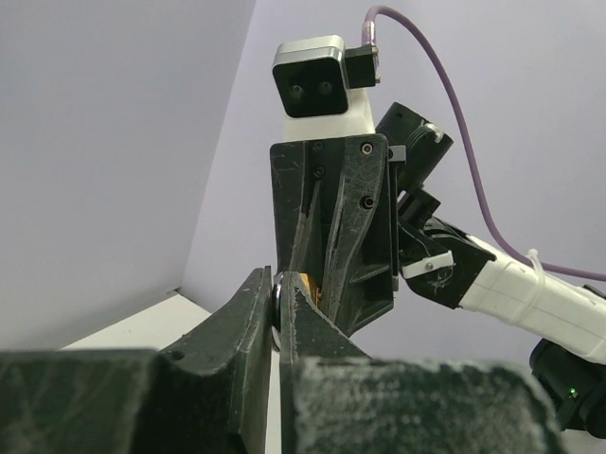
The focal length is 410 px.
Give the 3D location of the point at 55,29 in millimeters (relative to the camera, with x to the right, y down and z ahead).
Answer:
(-325, -259, 530)

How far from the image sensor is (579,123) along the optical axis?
695mm

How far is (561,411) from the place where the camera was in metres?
0.419

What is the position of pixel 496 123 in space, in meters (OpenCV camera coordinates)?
(0.346, -0.186, 0.741)

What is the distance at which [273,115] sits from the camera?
89.7cm

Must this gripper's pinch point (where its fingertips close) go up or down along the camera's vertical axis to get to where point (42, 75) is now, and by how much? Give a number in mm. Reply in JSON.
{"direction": "up", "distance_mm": 222}

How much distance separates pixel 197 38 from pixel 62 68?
27.5 cm

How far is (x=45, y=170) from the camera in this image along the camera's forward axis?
1.986ft

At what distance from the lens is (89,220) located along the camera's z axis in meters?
0.719

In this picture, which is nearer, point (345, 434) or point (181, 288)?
point (345, 434)

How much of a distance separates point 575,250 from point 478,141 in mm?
256

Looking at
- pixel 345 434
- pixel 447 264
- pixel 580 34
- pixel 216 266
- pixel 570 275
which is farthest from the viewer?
pixel 216 266

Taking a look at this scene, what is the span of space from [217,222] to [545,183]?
0.698 m

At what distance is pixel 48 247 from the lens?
667 millimetres

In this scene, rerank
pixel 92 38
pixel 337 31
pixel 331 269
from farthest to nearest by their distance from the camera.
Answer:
pixel 337 31, pixel 92 38, pixel 331 269

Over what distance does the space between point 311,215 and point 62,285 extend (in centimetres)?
67.8

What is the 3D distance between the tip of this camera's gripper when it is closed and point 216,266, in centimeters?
90.7

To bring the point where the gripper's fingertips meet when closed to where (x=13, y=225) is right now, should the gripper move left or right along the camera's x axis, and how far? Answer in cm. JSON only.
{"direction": "left", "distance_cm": 42.1}

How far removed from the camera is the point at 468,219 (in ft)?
2.551

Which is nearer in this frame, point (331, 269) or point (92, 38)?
point (331, 269)

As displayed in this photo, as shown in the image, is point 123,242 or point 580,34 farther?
point 123,242

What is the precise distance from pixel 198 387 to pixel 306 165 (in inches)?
7.72

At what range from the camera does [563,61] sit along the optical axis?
68.7cm

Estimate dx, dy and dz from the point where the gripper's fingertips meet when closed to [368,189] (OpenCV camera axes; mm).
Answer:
(42, -38, 66)

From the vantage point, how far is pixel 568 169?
2.338ft

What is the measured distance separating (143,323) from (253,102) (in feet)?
1.776

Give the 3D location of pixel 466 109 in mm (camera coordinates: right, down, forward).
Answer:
(298, -215, 755)
